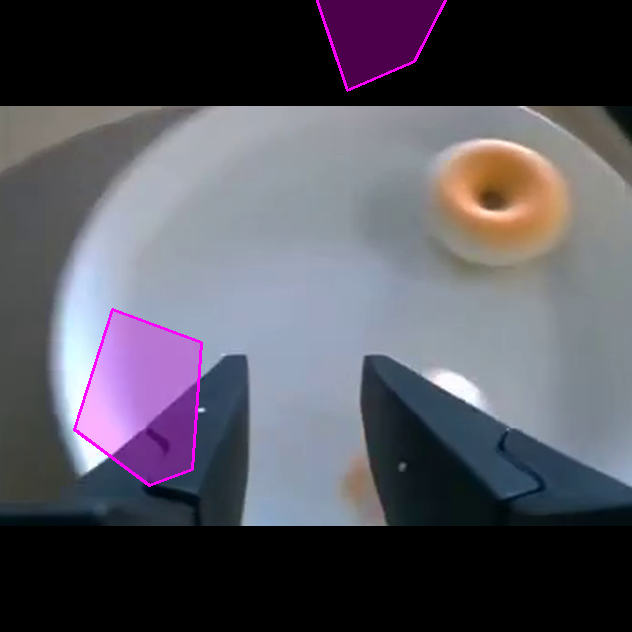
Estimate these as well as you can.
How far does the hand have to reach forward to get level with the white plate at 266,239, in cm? Around 12.1cm
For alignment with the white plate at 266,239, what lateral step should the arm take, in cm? 0.7cm to the left
